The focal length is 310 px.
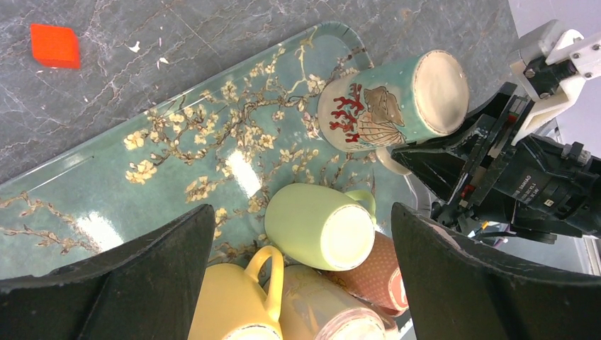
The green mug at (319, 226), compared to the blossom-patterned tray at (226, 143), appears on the right side in the image.
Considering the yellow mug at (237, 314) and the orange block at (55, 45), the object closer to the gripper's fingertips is the yellow mug.
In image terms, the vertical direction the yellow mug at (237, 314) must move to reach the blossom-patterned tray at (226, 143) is up.
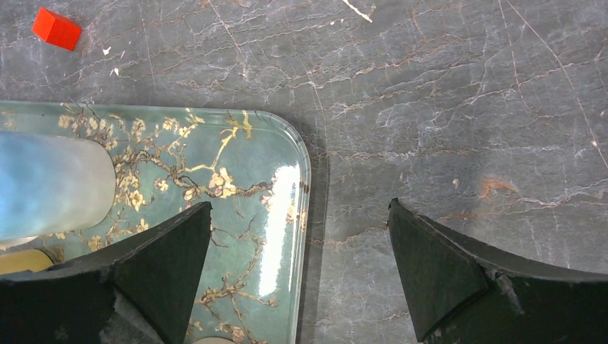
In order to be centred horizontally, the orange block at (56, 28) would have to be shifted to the right.
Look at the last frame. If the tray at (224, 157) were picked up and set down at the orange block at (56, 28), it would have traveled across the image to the left.
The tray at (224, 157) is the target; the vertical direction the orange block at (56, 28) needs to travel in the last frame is down.
